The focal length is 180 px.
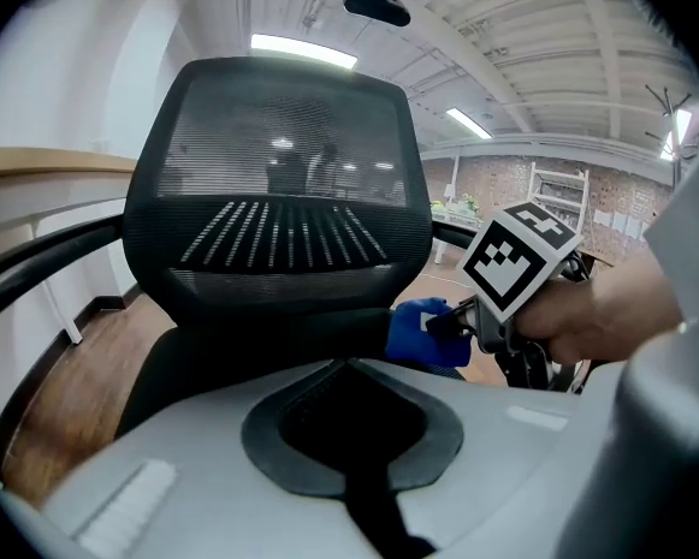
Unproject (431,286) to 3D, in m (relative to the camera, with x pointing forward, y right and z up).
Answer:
(1.731, 0.813, -0.074)

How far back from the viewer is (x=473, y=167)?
3.534m

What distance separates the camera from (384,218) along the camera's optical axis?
0.959ft

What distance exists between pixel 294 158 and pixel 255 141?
66 millimetres

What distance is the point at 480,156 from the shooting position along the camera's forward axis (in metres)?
3.305

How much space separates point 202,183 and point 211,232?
0.072m

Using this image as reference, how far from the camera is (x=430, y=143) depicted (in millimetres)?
4058

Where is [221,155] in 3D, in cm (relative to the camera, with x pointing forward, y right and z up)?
(19.5, -18.2, 17.8)

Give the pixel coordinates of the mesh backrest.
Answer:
[276, 197]

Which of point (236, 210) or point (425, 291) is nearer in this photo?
point (236, 210)

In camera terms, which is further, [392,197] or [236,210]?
[392,197]

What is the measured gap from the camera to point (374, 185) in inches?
11.14

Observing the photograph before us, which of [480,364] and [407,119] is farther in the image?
[480,364]

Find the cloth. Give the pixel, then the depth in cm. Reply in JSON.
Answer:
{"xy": [406, 334], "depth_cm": 27.4}

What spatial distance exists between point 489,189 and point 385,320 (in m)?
4.795

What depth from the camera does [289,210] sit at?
0.828 ft

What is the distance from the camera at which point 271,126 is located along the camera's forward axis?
218 mm

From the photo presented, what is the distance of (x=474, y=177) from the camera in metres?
3.560

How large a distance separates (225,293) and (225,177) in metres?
0.179
